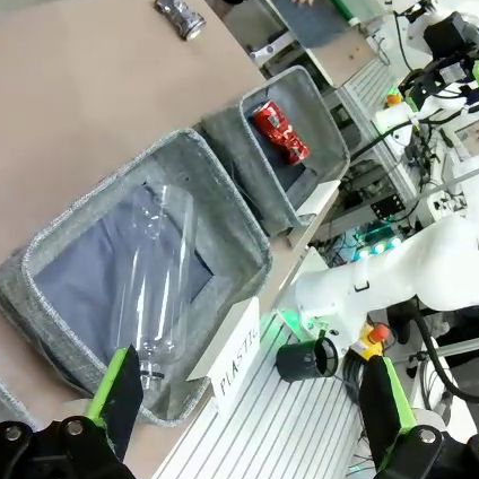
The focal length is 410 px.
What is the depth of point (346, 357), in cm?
95.0
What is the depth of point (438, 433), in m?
0.093
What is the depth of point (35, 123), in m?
0.456
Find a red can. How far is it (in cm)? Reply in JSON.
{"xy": [279, 131], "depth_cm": 73.1}
